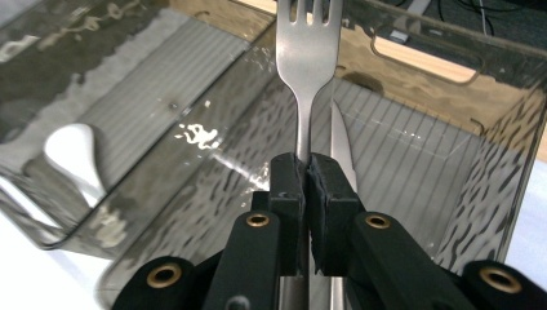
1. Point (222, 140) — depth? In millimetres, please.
219
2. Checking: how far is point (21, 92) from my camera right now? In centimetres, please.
25.5
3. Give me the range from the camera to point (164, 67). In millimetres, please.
301
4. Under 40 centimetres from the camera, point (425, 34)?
yes
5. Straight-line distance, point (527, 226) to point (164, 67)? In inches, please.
13.6
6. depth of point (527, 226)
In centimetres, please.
19.6
